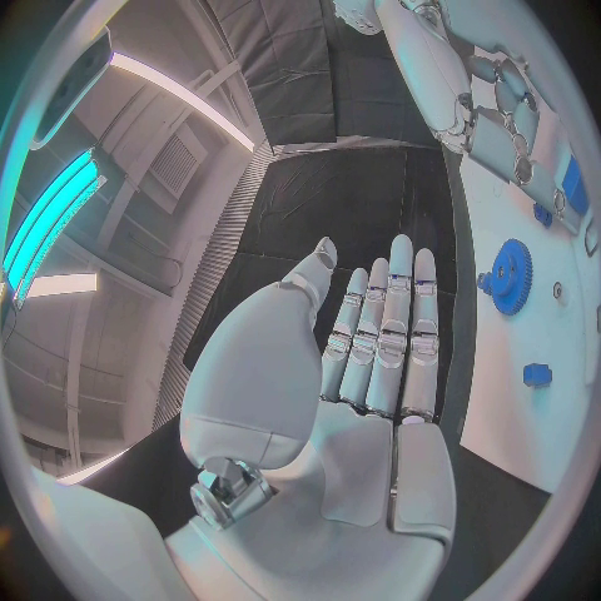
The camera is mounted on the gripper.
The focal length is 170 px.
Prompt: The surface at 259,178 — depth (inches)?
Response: Depth: 54.5 inches.

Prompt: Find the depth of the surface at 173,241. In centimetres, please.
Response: About 147.6 centimetres.

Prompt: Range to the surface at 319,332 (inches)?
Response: About 28.9 inches from the camera.

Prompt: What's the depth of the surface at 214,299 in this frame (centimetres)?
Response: Somewhere near 110.7 centimetres.

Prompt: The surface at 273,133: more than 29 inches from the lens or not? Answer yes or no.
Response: Yes.

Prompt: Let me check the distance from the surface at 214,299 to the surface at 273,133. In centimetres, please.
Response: Approximately 116.2 centimetres.

